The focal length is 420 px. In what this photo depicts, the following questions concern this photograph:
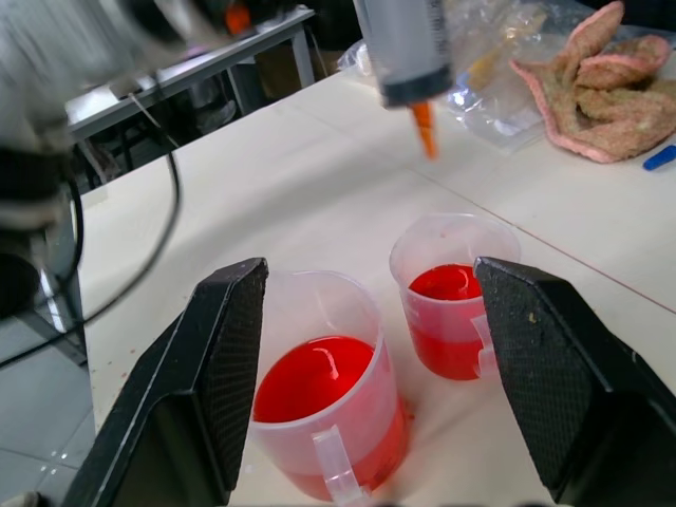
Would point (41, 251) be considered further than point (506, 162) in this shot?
No

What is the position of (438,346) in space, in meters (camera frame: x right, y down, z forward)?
(0.066, 0.060, 0.265)

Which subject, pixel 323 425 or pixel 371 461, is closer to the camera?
pixel 323 425

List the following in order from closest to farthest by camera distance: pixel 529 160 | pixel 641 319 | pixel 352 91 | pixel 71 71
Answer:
pixel 71 71
pixel 641 319
pixel 529 160
pixel 352 91

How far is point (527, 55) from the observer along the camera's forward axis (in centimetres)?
55.1

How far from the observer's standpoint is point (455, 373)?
0.276 metres

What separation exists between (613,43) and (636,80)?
0.073 metres

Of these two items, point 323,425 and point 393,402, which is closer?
point 323,425

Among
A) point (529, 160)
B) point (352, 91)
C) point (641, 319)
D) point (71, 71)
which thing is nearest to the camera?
point (71, 71)

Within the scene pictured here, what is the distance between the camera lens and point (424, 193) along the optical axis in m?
0.447

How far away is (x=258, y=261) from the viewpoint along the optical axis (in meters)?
0.095

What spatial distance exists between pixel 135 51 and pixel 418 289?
0.217 metres

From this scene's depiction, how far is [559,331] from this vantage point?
0.214ft

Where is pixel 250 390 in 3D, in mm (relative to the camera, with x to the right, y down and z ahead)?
(-16, 27, 81)

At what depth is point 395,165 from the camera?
1.640ft

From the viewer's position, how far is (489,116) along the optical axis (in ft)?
1.664

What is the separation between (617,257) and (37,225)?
0.397m

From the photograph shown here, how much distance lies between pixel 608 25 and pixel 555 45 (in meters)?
0.067

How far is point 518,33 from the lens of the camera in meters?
0.586

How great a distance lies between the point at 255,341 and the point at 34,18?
213 mm

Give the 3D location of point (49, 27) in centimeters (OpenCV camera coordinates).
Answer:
(-13.8, -10.8, 20.1)

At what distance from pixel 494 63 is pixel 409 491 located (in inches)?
21.04

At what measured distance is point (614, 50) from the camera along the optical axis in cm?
48.1
